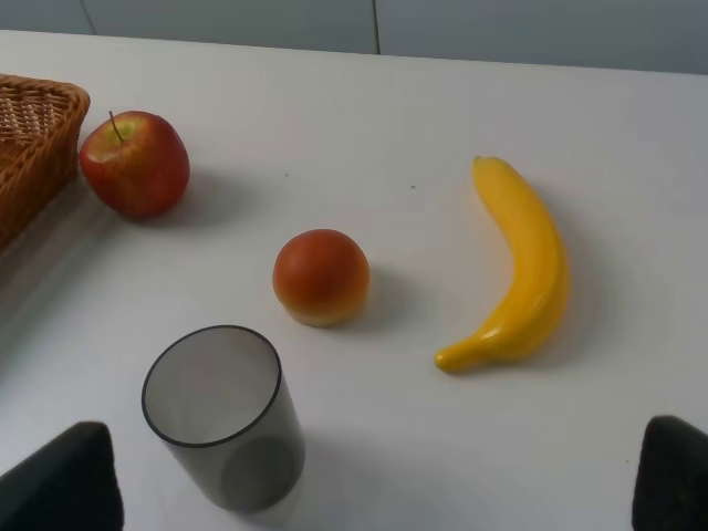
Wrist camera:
Operator: How much space is there between your fingertips and the banana (centimetres)? Roughly is fine. Return JSON.
Robot: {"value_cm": 32}
